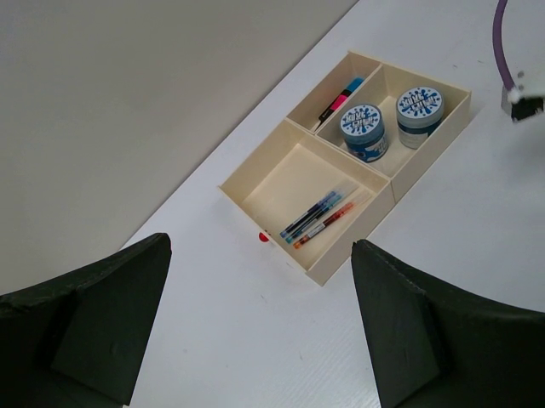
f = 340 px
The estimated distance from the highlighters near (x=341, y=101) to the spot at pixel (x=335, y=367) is 426 mm.
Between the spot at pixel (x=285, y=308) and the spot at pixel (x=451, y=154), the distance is 338 mm.
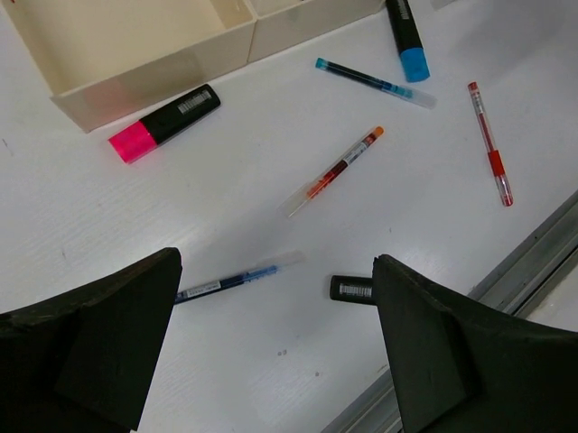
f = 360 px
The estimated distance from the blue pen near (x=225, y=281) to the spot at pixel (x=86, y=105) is 184 mm.
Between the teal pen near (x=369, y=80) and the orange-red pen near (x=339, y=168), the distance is 105 mm.
